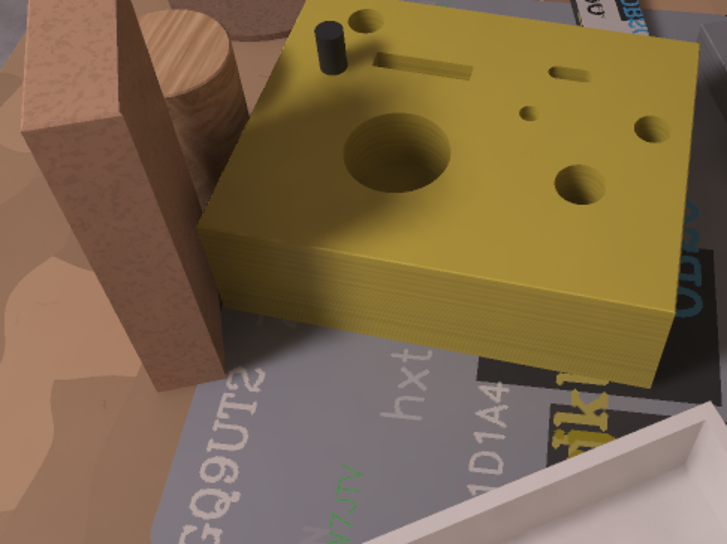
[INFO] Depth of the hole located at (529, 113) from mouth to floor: 0.2 inches
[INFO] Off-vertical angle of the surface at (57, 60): 90°
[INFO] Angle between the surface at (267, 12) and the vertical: 90°
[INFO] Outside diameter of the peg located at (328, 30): 0.4 inches
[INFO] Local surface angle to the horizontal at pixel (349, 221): 0°
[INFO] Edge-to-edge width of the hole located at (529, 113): 0.3 inches
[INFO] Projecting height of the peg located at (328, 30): 0.7 inches
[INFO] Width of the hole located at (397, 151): 1.6 inches
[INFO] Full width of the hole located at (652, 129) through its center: 0.6 inches
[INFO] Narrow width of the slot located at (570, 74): 0.3 inches
